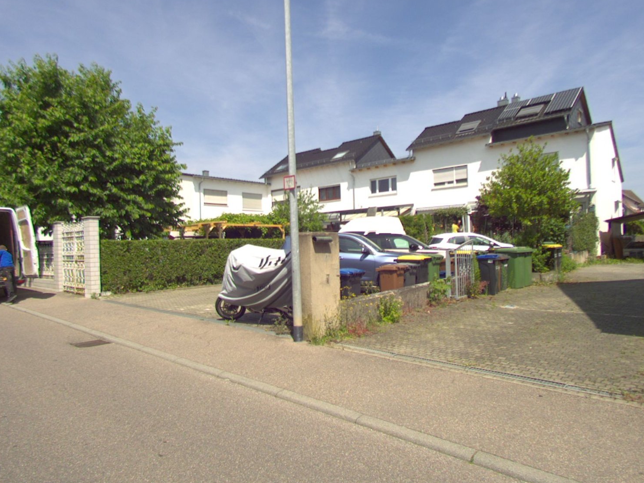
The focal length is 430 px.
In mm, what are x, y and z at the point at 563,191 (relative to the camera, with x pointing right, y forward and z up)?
(6635, 12222, 1346)

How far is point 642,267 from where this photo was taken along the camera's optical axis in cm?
1781

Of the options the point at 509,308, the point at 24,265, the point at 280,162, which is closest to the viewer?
the point at 509,308

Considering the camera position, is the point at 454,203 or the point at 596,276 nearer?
the point at 596,276

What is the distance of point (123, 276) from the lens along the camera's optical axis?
1262 centimetres

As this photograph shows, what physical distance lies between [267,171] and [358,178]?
10.7m

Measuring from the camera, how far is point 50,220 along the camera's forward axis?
13.7 metres

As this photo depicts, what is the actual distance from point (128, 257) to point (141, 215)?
4.31m

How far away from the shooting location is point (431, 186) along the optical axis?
29681 mm

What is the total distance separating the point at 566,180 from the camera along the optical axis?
501 inches

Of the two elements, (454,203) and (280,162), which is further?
(280,162)

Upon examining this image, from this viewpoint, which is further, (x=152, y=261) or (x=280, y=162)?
(x=280, y=162)

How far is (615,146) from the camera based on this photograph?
92.7 feet

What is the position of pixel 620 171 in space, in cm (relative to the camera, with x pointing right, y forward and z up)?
(1984, 2976, 457)

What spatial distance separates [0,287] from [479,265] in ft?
42.1

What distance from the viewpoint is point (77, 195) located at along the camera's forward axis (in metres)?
14.5

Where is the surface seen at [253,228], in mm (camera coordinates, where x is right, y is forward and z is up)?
(-4261, 26521, 772)

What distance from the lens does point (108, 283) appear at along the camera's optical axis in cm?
1230

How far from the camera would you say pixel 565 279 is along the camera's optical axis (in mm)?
13207

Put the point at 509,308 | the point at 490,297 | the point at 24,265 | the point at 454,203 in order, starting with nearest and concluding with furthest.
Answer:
the point at 509,308, the point at 490,297, the point at 24,265, the point at 454,203

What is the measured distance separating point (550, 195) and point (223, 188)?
28.7 meters

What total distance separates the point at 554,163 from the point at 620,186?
21968 millimetres

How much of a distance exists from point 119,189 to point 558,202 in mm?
14463
